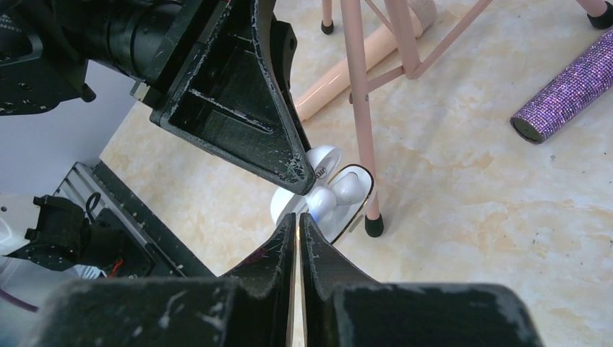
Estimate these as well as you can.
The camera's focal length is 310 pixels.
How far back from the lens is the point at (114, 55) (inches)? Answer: Approx. 7.8 in
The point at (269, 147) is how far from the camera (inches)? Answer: Approx. 6.3 in
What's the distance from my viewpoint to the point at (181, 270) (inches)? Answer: Approx. 18.0 in
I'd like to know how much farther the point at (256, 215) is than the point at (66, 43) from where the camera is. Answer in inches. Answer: Approx. 8.6 in
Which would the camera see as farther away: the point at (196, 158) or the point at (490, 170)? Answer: The point at (196, 158)
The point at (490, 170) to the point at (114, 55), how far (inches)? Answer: Approx. 13.3 in
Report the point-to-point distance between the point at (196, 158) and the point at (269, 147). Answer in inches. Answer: Approx. 15.9 in
